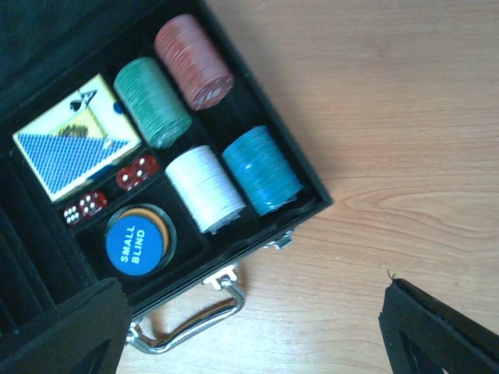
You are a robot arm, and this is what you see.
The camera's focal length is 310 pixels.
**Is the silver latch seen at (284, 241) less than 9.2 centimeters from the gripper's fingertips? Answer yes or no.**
No.

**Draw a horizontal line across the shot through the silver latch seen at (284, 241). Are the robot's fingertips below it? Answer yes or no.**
Yes.

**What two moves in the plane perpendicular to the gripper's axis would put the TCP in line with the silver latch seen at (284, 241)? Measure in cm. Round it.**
The alignment correction needed for the silver latch seen at (284, 241) in the gripper's own frame is 2 centimeters right and 6 centimeters down.

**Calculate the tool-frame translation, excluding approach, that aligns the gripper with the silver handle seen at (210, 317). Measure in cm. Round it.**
It's 4 centimeters left and 14 centimeters down in the gripper's frame.

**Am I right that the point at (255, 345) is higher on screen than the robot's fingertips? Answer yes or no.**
No.

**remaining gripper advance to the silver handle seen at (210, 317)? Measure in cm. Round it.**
11 centimeters ahead.

